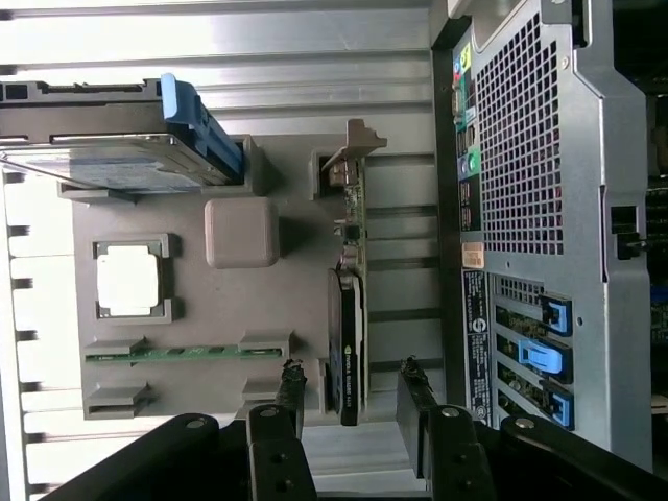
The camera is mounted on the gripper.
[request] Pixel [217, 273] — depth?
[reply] ~31 centimetres.
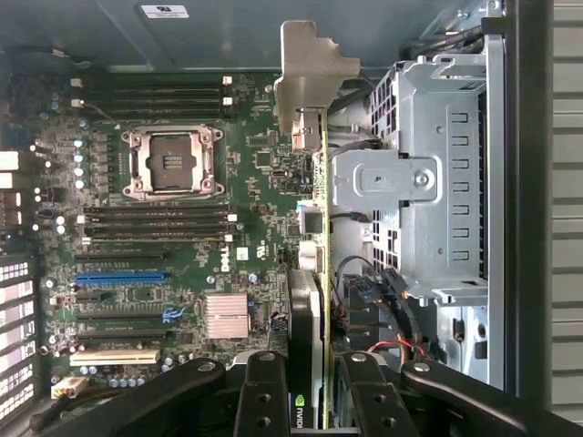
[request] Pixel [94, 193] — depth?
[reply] ~36 centimetres.
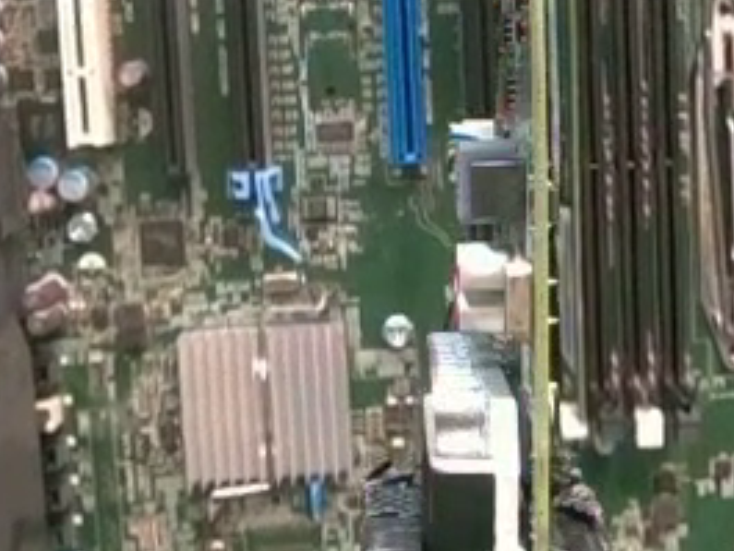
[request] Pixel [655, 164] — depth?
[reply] ~29 centimetres.
